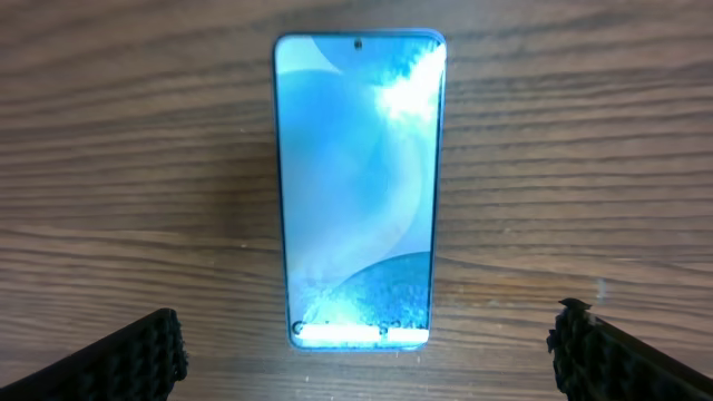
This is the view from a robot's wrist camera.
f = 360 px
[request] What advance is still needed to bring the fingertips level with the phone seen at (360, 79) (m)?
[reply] 0.096
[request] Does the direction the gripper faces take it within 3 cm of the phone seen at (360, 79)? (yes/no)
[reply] no
